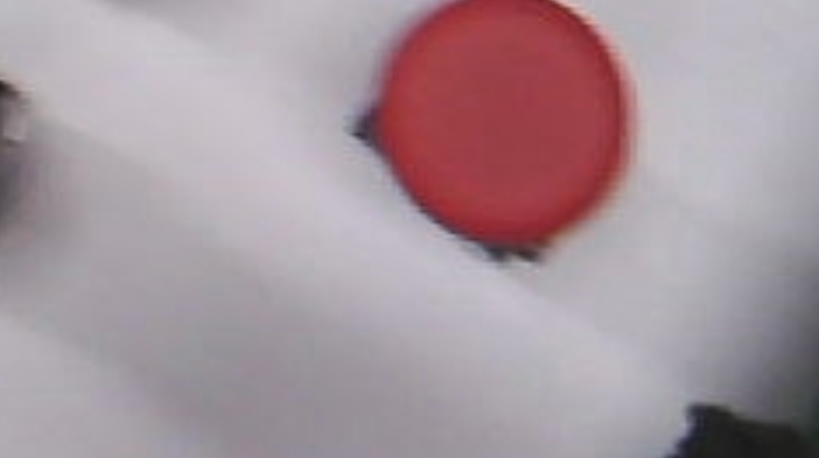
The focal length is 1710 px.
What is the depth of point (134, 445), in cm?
33.3
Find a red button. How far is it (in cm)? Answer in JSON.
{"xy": [502, 117], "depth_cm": 25.8}
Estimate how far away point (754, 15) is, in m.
0.33
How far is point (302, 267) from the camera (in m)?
0.33
